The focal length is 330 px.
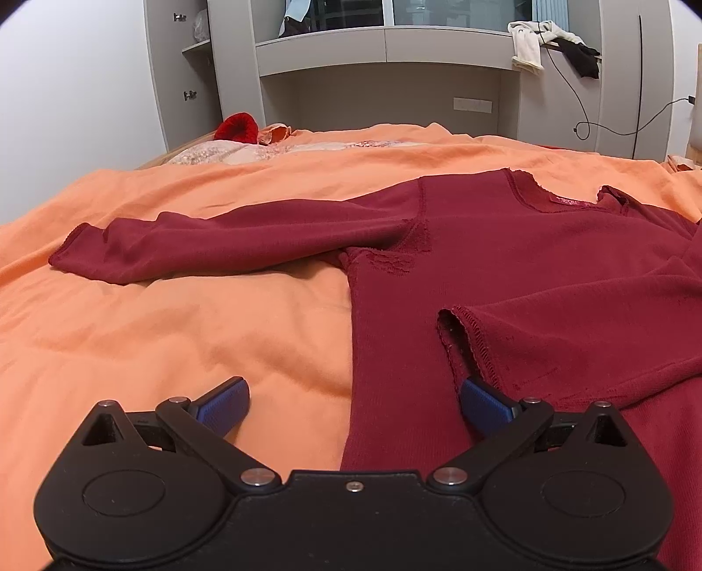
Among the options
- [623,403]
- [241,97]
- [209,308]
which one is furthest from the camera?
[241,97]

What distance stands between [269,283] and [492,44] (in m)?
1.672

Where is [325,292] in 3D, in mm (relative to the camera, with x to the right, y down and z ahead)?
(-24, -8, 231)

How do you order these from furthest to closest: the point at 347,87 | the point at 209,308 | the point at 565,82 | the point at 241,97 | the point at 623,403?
the point at 347,87 → the point at 241,97 → the point at 565,82 → the point at 209,308 → the point at 623,403

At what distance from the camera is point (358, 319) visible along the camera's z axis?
0.615ft

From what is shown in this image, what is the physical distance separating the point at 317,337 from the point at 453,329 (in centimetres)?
7.7

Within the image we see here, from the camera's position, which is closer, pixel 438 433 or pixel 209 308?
pixel 438 433

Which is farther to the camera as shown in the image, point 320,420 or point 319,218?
point 319,218

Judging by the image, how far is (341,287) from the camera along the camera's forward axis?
236 mm

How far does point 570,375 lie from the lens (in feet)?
0.461

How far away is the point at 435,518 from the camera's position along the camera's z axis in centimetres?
5.1

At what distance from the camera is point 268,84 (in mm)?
1509

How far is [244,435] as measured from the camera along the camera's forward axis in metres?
0.130

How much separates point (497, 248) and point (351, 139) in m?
0.875

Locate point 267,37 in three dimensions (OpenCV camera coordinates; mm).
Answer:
(-521, -1507, 1353)

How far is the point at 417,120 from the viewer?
1886 mm

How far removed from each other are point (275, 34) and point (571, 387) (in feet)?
7.051

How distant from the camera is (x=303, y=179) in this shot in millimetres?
398

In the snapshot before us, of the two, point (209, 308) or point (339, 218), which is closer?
point (209, 308)

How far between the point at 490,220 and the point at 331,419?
21.9 centimetres

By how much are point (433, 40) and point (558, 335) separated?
1.653 meters

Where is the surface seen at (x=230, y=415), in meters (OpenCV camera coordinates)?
(-0.053, 0.046, 0.121)

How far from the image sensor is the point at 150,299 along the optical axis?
0.714 feet
